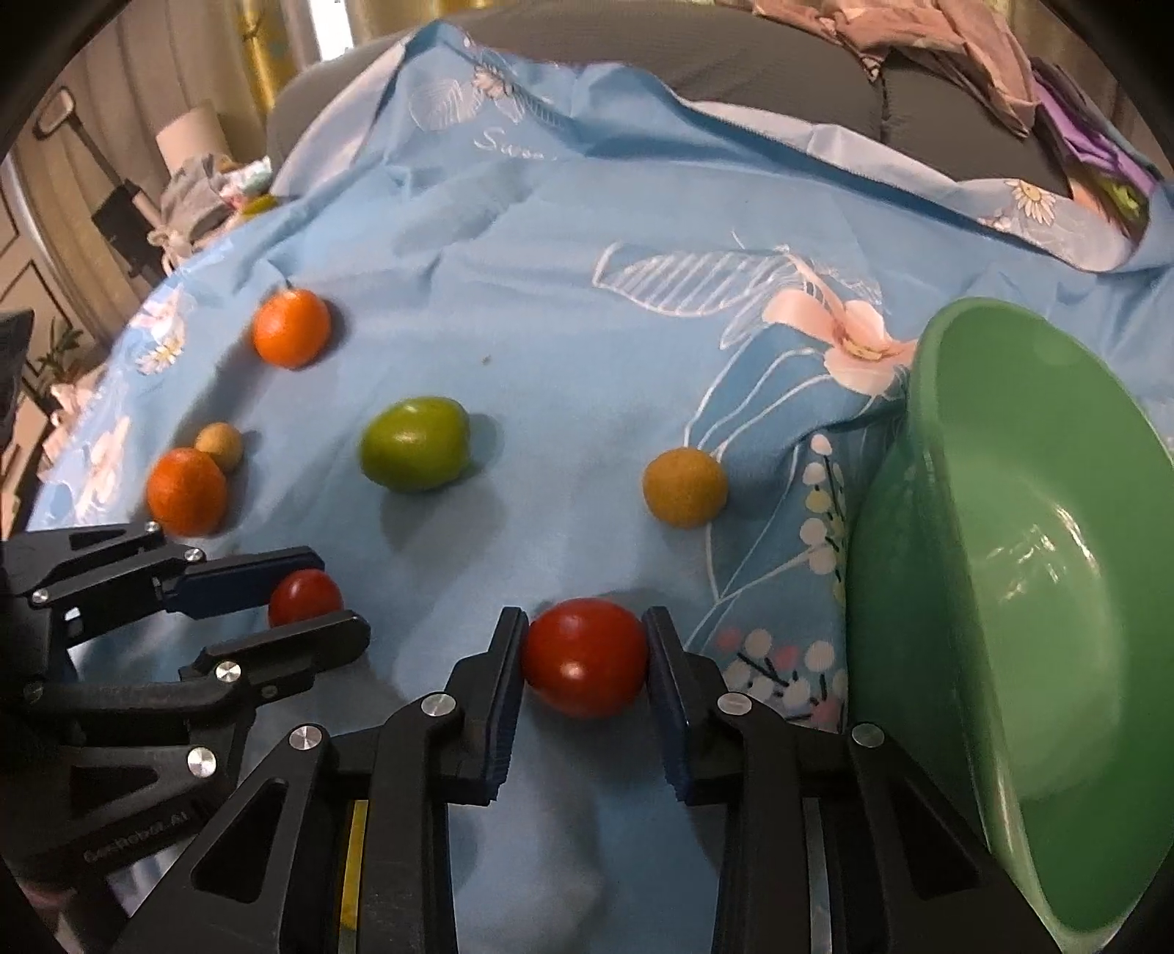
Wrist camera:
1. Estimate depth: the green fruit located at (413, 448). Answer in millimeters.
approx. 142 mm
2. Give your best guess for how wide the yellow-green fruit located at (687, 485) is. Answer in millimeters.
approx. 26 mm
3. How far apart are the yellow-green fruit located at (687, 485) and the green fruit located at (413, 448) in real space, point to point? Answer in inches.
approx. 3.5 in
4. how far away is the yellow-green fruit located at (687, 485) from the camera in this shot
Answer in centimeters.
approx. 13.3 cm
